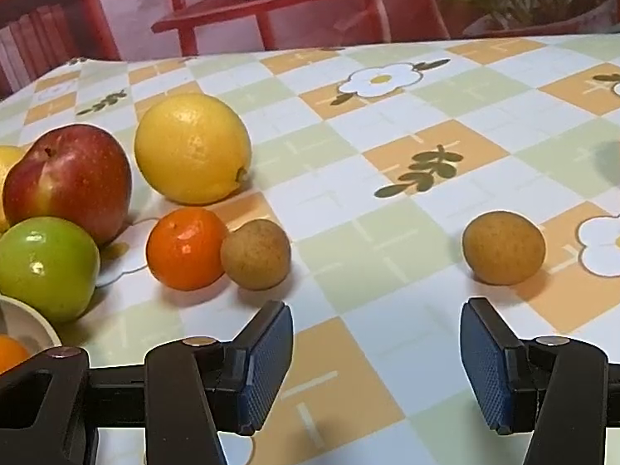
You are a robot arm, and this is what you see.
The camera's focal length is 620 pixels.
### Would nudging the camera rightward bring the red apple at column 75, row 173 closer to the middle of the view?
no

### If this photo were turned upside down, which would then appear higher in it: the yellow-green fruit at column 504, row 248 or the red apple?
the yellow-green fruit

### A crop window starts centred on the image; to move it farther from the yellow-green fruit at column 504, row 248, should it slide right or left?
left

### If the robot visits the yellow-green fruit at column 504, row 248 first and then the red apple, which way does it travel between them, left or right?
left

